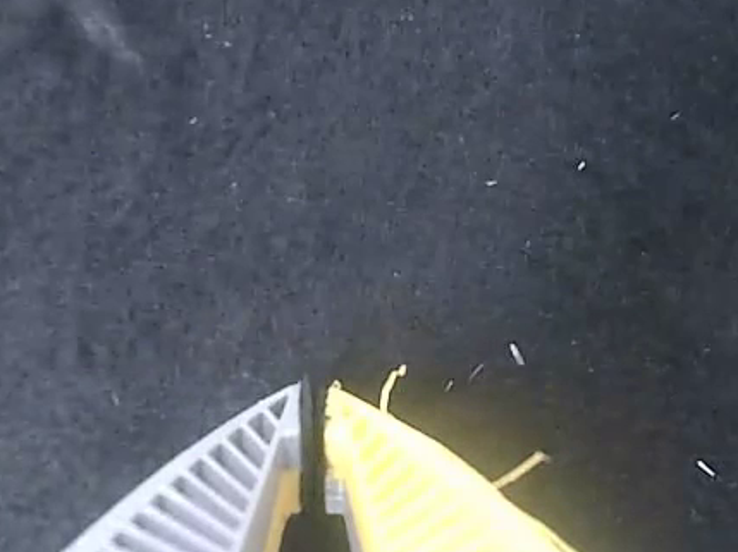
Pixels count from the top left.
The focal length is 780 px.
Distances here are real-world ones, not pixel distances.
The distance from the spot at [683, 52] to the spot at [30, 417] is 5.0 inches.
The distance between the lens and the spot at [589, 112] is 5.4 inches.
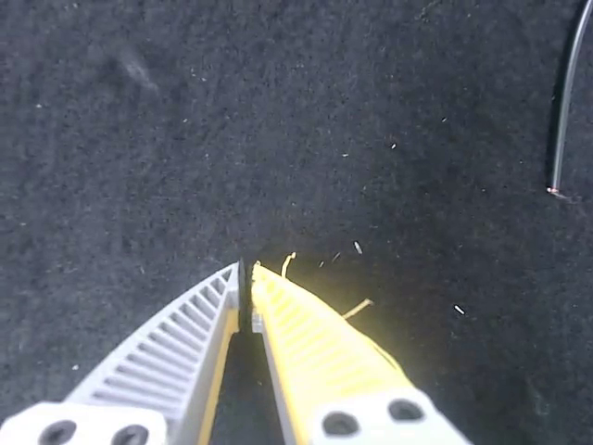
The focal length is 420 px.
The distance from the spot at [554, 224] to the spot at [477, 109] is 1.8 inches.
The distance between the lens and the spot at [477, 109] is 5.5 inches.
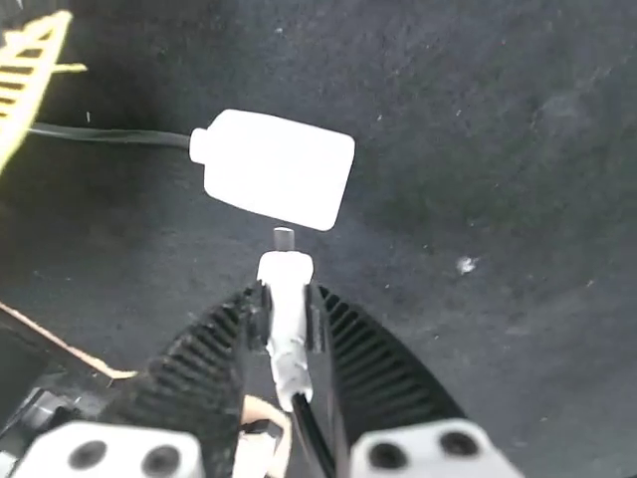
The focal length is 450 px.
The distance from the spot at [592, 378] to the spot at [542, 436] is 2.1 inches.
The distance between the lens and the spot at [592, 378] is 8.5 inches.
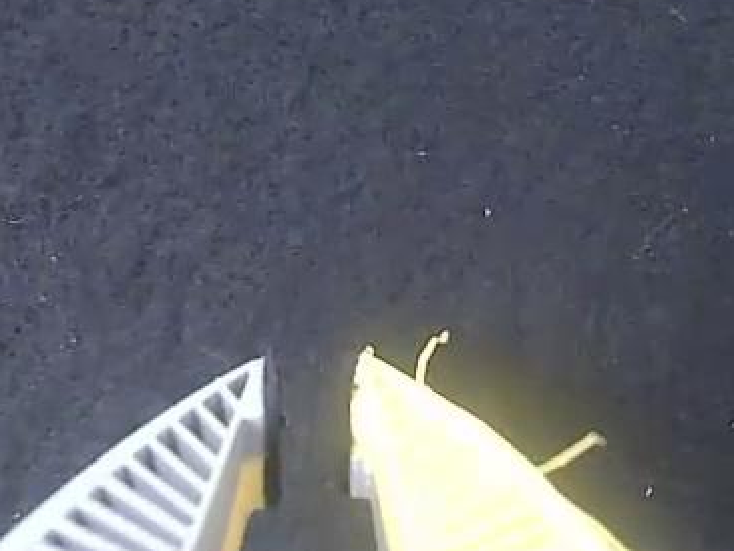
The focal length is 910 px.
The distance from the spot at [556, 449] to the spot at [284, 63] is 3.7 inches.
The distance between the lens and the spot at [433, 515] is 3.9 inches.
